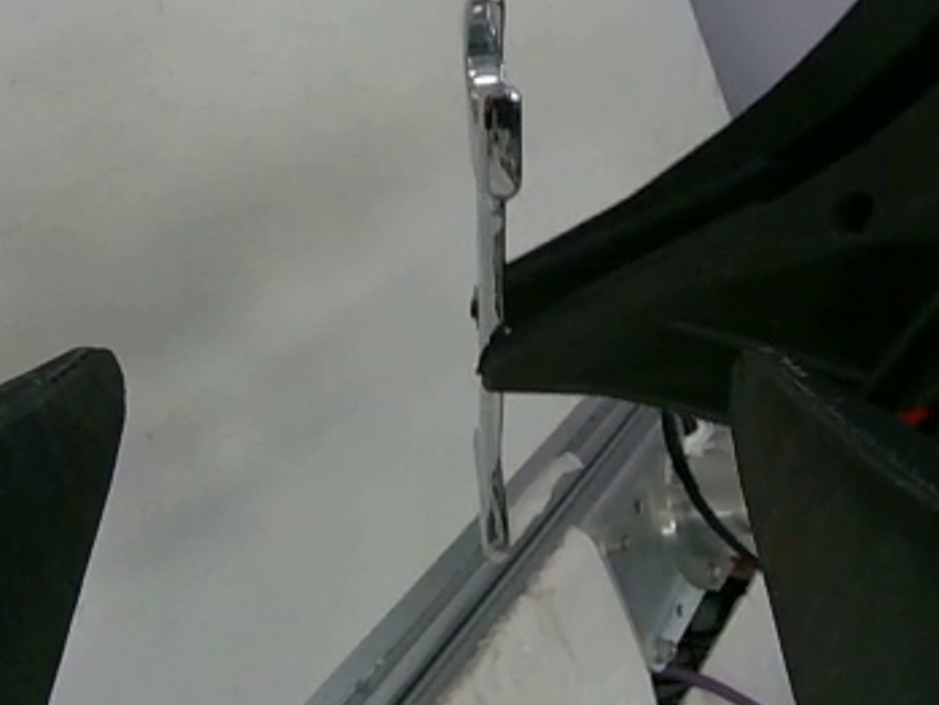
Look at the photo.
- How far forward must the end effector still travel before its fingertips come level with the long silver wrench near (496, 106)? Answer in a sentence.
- In the pointing direction, the distance still to close between the jaws and the long silver wrench near (496, 106) is 1.8 in.
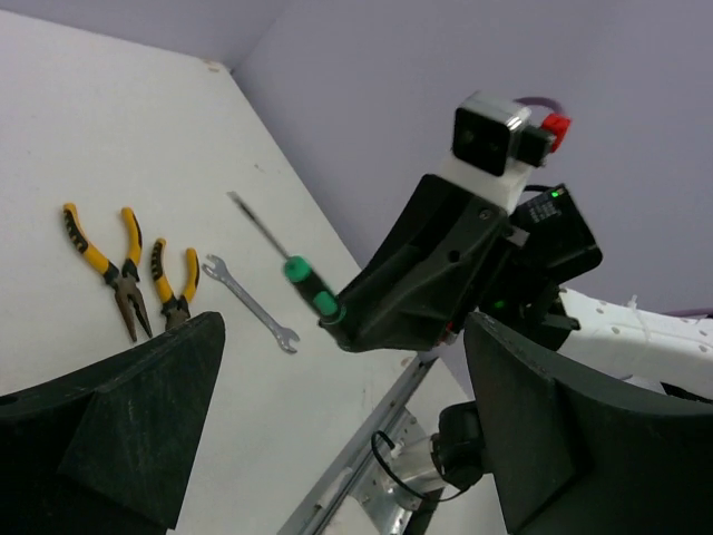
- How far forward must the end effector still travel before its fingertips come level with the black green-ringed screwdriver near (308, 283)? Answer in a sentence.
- In the pointing direction, the distance still to close between the jaws and the black green-ringed screwdriver near (308, 283) is 1.6 in.
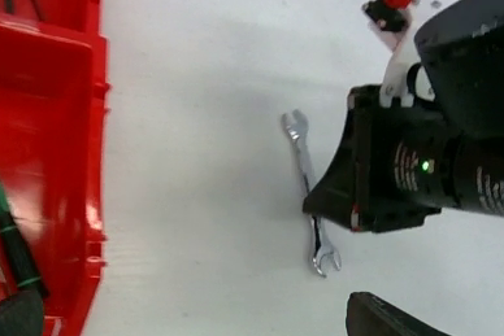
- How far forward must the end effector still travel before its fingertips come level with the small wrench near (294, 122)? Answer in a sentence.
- In the pointing direction, the distance still to close between the jaws and the small wrench near (294, 122) is 11.3 in.
